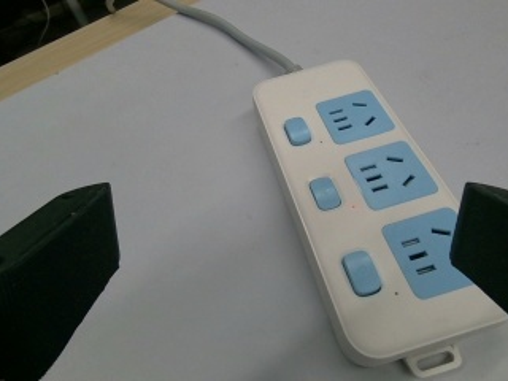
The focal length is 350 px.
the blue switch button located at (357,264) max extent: 1.8 cm
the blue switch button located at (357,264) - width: 1.2 cm
